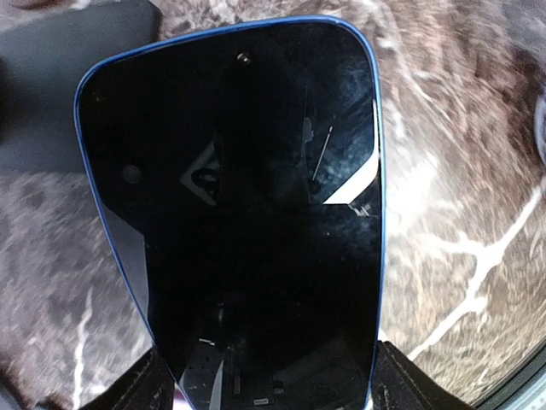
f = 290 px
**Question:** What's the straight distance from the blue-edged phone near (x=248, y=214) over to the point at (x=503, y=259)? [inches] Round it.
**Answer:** 5 inches

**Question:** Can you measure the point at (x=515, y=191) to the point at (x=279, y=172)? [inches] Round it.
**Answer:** 5 inches

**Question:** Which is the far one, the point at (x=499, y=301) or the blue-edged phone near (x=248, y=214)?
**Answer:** The point at (x=499, y=301)

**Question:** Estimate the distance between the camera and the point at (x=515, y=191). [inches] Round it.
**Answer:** 4 inches

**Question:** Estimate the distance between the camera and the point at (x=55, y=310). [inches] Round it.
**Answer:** 5 inches

